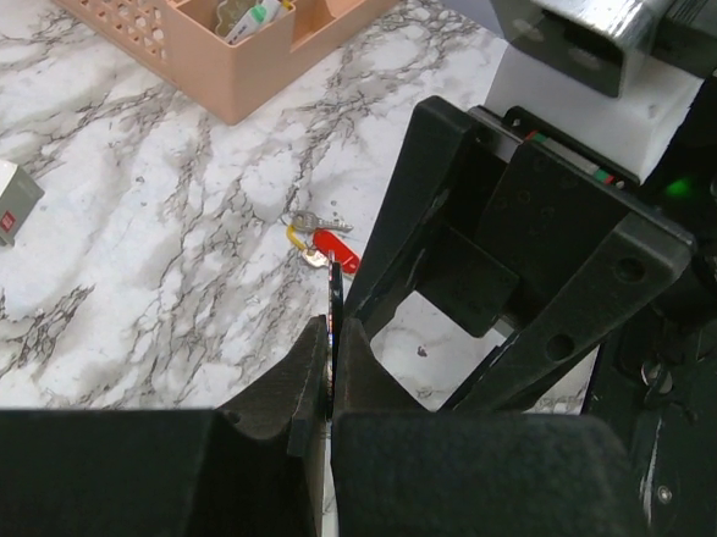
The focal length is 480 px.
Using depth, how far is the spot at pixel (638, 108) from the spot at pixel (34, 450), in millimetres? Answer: 153 mm
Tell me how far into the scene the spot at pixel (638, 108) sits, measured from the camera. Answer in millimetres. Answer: 132 mm
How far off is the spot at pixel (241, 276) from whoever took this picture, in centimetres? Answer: 38.3 cm
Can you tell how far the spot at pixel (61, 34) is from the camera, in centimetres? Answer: 45.7 cm
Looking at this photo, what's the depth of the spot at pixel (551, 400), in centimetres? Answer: 39.4 cm
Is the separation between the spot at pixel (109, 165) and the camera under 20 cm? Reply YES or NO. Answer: NO
